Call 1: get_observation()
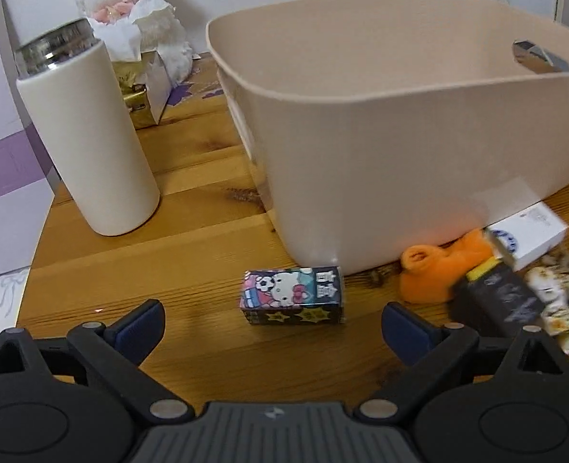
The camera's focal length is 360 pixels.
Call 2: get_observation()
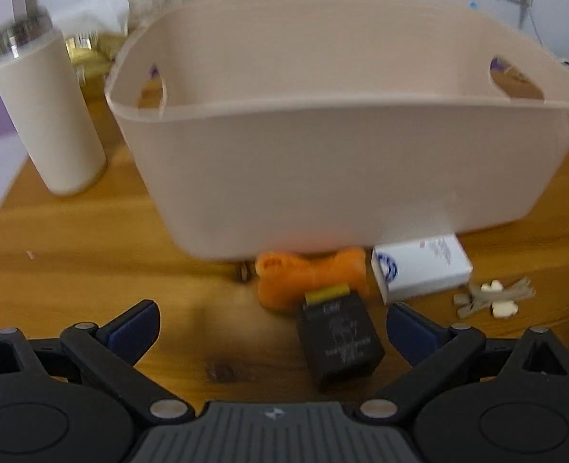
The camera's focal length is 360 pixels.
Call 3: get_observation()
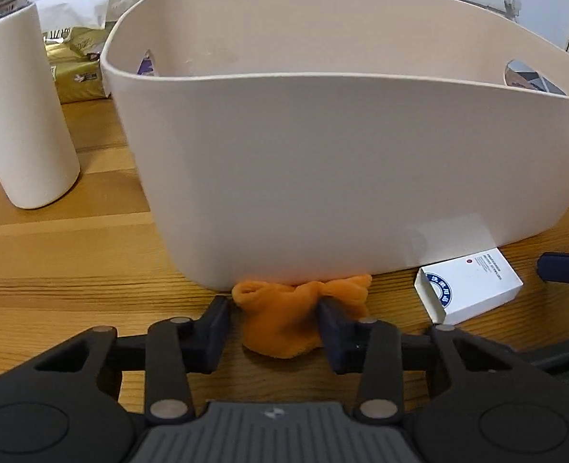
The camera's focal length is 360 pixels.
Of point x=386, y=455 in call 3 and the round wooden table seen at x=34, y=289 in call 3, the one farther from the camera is the round wooden table seen at x=34, y=289 in call 3.
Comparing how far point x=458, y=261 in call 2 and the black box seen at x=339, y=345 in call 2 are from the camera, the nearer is the black box seen at x=339, y=345 in call 2.
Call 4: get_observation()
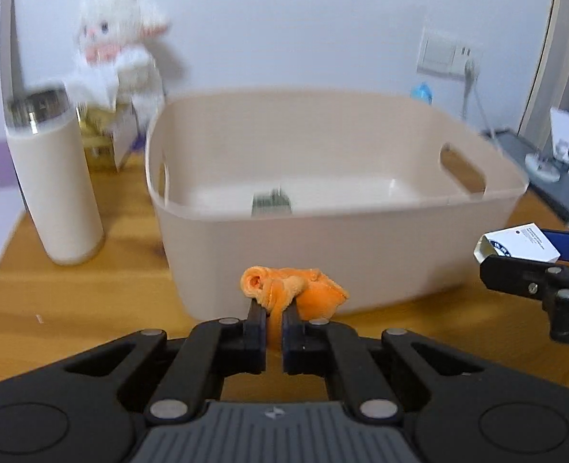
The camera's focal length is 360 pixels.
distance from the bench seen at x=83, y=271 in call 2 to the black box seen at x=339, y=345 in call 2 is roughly 17.8 cm
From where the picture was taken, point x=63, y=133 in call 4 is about 22.3 cm away.
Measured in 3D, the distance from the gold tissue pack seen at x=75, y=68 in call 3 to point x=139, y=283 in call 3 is 25.9 cm.
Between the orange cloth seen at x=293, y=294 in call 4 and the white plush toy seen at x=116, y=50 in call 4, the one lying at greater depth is the white plush toy.
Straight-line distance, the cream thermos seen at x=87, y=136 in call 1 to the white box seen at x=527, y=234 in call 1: 28.2 cm.
